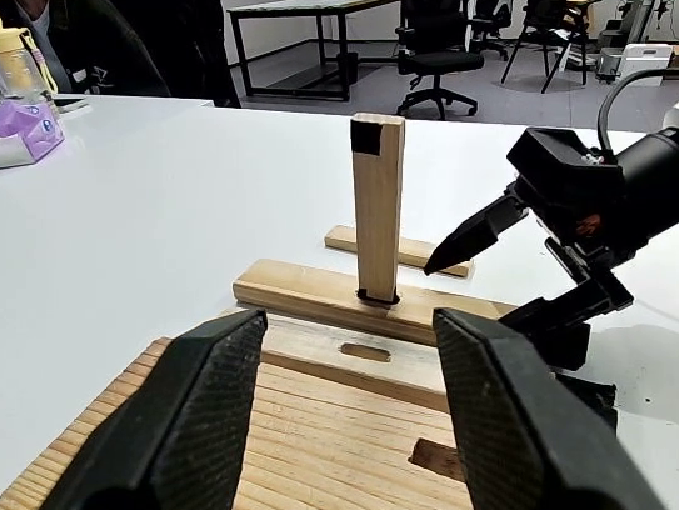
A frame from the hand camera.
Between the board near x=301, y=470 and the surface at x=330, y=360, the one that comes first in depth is the board near x=301, y=470.
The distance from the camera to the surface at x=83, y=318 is 29.5 cm.
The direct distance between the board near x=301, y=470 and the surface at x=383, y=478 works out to 3.7 cm.
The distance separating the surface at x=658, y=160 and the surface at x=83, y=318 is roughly 38.8 cm.
